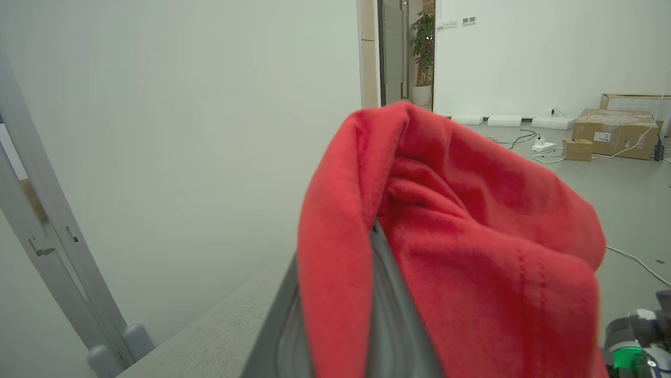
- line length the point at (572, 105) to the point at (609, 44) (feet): 2.1
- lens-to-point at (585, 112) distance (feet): 7.9
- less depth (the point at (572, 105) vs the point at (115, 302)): point at (115, 302)
